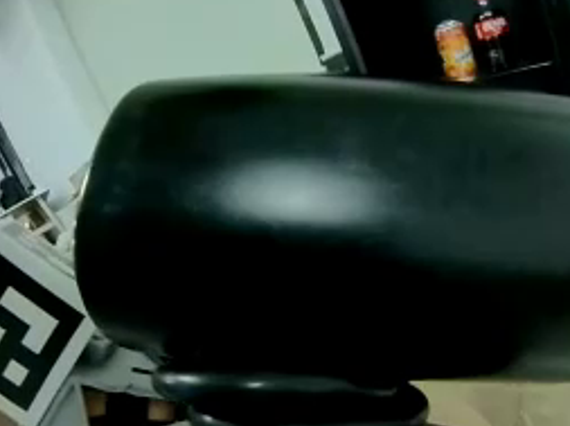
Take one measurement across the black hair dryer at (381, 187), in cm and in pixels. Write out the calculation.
Physical size: about 6.4 cm
Endpoints: (365, 376), (391, 82)
Size in the image = sqrt((391 - 365)^2 + (376 - 82)^2) = 295 px
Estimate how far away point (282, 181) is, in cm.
6.3
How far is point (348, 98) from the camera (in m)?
0.067
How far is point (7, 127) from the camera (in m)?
3.072
